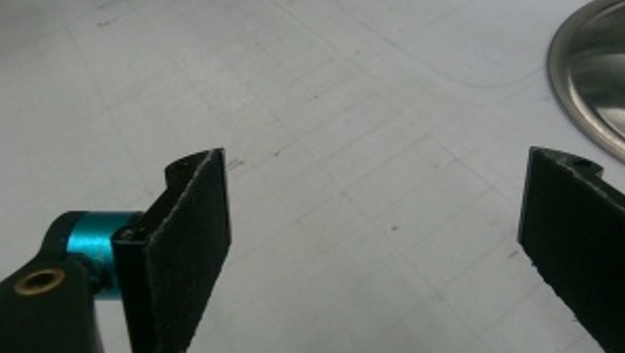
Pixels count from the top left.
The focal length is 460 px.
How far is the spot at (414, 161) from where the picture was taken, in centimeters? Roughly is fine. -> about 20 cm
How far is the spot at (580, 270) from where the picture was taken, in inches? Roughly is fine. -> about 3 in
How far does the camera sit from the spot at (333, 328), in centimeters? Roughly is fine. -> about 16 cm
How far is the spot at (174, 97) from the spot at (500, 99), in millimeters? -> about 173 mm
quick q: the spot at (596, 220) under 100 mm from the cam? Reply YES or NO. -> YES
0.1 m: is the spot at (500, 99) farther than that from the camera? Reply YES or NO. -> YES
